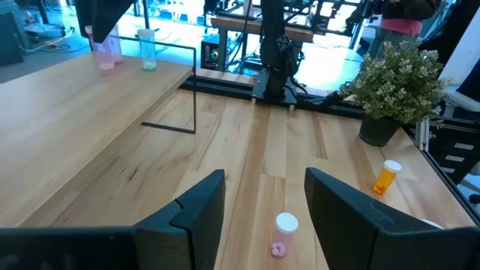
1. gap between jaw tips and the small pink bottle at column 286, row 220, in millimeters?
201 mm.
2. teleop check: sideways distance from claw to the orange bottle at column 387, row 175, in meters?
0.239 m right.
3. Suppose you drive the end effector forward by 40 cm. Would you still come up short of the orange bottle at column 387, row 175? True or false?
False.
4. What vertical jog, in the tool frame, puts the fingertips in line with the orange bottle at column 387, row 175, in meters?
0.149 m down.
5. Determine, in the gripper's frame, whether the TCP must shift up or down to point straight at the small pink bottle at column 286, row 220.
Down.
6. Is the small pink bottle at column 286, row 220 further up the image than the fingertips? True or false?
False.
